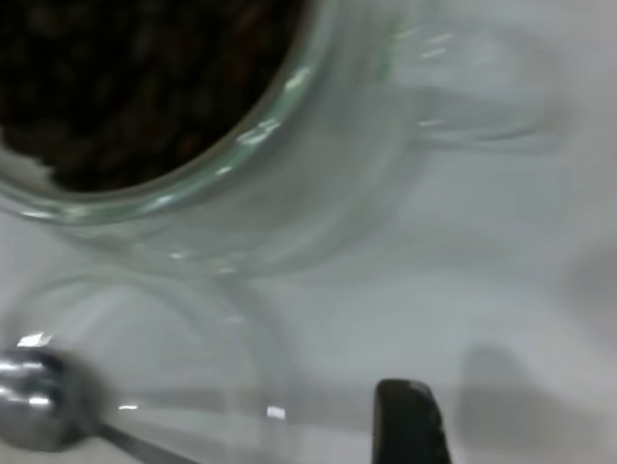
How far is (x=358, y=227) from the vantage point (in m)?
0.22

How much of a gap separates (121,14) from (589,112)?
112 millimetres

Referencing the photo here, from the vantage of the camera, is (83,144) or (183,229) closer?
(83,144)

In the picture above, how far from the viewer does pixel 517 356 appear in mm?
206

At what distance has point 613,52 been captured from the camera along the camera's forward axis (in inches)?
8.16

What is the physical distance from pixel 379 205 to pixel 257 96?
0.07m

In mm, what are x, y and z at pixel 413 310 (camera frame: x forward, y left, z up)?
(213, -26, -19)

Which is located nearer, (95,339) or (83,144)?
(83,144)

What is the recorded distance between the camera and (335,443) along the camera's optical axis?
21.5 cm

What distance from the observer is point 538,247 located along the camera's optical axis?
208mm

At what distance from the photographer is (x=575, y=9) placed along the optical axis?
210 mm

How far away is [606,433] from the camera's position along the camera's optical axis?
200 mm

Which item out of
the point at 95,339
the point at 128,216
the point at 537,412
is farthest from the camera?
the point at 95,339

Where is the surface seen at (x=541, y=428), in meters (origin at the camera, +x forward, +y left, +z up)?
(0.204, -0.053, -0.045)

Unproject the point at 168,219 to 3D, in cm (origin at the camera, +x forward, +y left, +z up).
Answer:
(23.2, 3.8, 0.3)

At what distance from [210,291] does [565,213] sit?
9.1cm

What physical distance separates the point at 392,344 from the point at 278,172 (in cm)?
5.3

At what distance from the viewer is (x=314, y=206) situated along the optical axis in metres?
0.22

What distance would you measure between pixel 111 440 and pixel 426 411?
13.7 centimetres

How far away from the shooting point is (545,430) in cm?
20.3

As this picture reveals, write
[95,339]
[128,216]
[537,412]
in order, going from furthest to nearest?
[95,339] → [537,412] → [128,216]

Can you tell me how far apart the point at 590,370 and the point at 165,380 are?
0.10 metres
